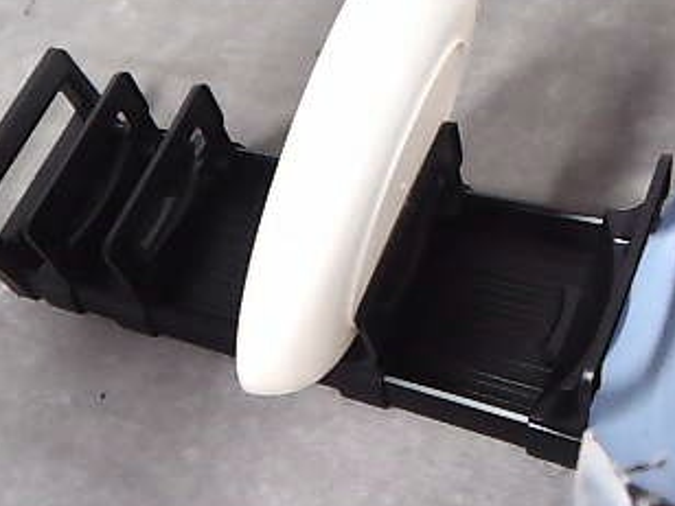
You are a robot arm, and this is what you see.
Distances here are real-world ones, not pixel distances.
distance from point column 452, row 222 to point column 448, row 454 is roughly 11.6 centimetres
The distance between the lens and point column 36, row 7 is 69.0 centimetres.
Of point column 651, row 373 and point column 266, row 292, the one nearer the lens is point column 266, row 292.
